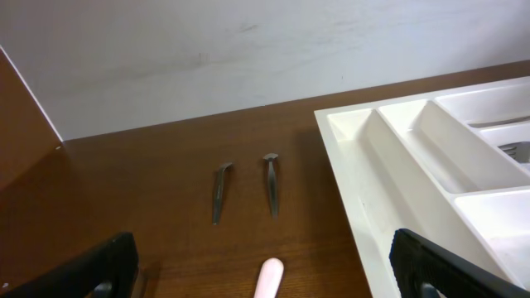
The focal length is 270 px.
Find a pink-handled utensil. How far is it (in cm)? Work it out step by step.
Position in the image: (271, 273)
Opposite edges: (259, 276), (279, 281)
Span in pixels = sqrt((279 - 259)^2 + (281 - 276)^2) = 21 px
True span: about 1.9 cm
Depth = focal length * true span / span in pixels = 270 * 1.9 / 21 = 24.4 cm
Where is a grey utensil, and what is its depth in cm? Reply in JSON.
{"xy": [218, 199], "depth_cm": 37.1}
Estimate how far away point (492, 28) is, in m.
0.537
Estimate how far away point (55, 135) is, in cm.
64.9
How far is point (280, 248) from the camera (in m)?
0.286
